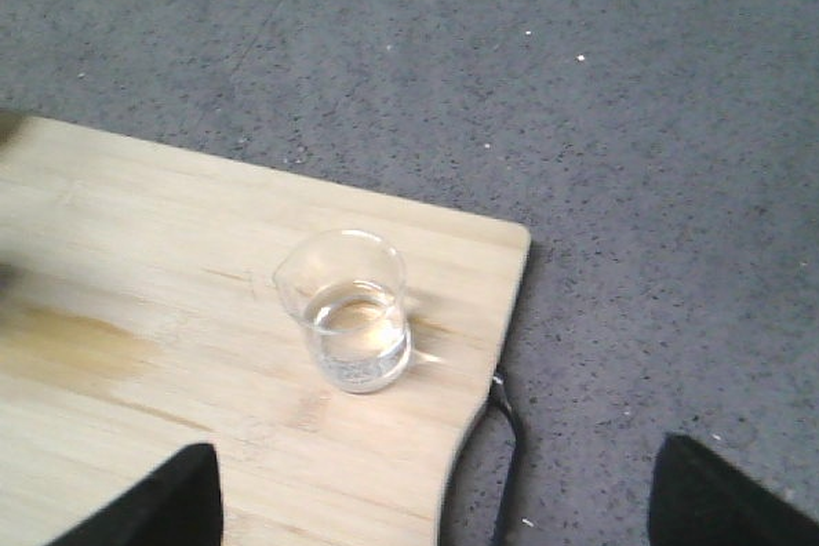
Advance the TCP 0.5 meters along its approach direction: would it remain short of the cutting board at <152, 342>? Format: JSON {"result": false}
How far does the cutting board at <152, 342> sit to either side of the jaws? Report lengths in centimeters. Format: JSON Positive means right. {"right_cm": -13.3}
